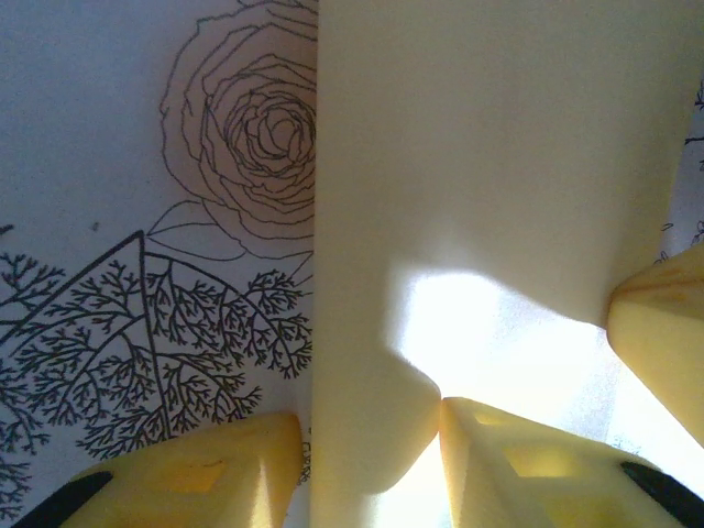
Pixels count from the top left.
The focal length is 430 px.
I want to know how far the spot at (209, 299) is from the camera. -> It's 7.7 cm away.
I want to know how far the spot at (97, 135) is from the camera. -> It's 6.4 cm away.
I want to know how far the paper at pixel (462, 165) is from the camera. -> It's 8.2 cm away.
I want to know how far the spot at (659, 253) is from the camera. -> It's 10.9 cm away.
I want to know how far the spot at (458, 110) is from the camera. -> It's 7.9 cm away.
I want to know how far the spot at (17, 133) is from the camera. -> It's 6.0 cm away.
